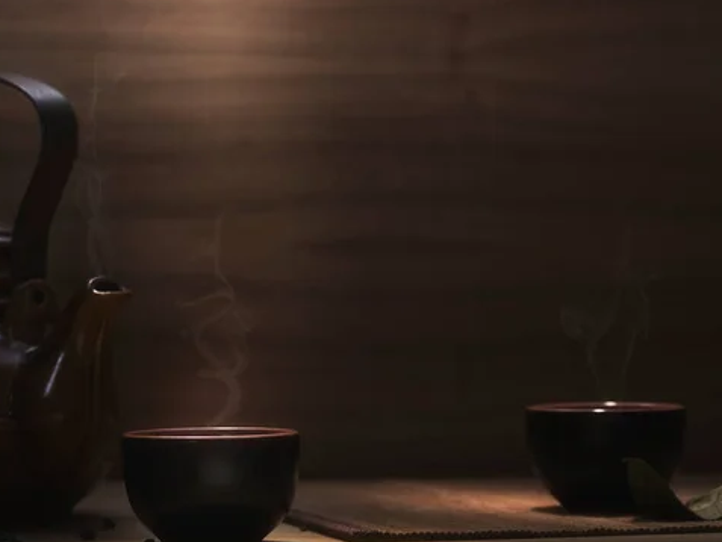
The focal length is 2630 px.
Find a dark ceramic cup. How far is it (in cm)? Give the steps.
Pixel: (211, 482)
Opposite edges: (126, 483), (295, 480)
Span in pixels = √((295 − 126)² + (483 − 480)²) = 169 px
Physical span ≈ 7.5 cm
Depth = focal length × physical span ÷ span in pixels = 2630 × 7.5 ÷ 169 = 116.7 cm
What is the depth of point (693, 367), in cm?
151.4
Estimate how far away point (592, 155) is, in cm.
151.1
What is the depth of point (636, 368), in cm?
151.1
